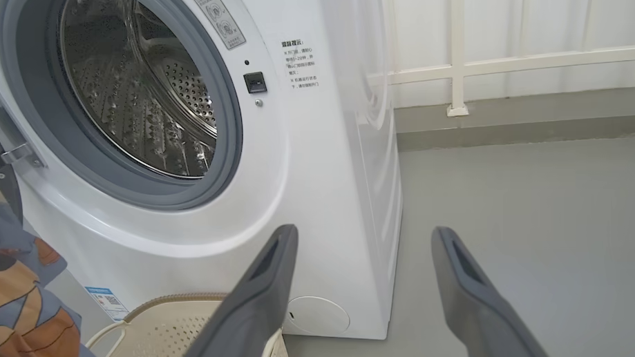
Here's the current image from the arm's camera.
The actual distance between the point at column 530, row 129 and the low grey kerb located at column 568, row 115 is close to 11.9 cm.
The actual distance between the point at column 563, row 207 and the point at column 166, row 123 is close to 84.0 cm.
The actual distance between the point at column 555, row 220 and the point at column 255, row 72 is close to 69.7 cm.
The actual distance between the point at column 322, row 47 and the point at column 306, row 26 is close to 2.2 cm.
